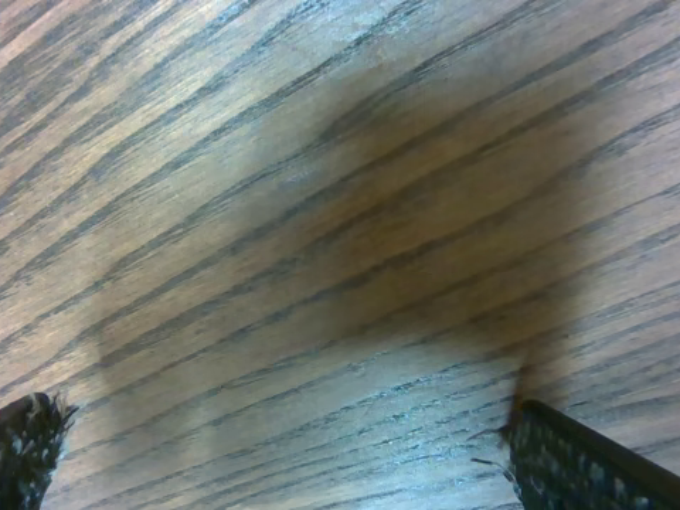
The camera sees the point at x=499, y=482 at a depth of 10.8 centimetres.
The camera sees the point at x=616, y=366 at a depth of 9.8 centimetres.
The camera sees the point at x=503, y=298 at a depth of 9.6 centimetres.
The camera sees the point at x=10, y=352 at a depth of 11.1 centimetres.
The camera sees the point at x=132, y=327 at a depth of 10.6 centimetres.
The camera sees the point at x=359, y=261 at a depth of 9.7 centimetres.
